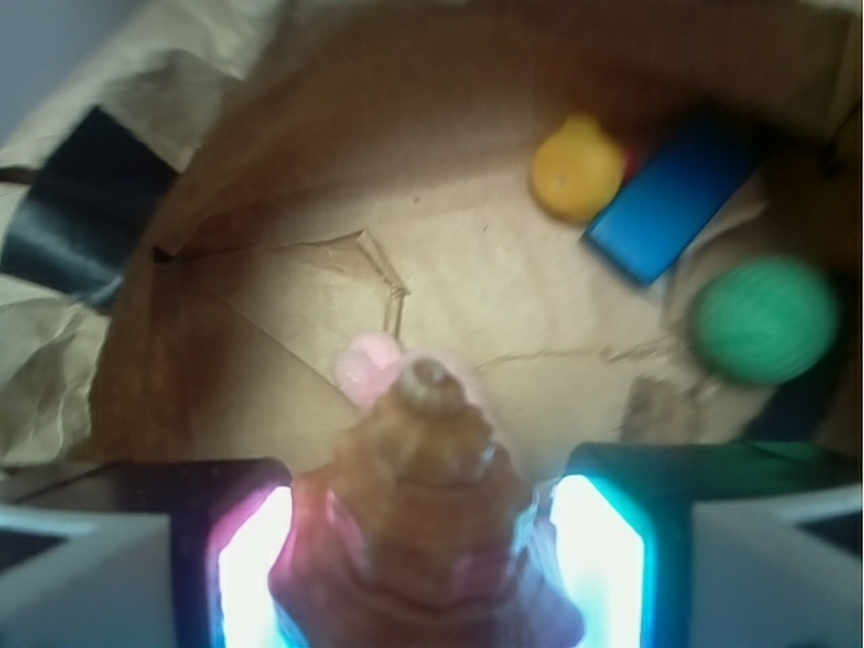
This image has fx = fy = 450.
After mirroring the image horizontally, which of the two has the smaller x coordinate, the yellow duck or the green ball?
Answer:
The green ball
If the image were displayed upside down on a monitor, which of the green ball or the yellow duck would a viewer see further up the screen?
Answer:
The green ball
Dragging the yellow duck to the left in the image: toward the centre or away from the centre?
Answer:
Toward the centre
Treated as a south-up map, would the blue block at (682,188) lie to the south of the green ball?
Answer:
Yes
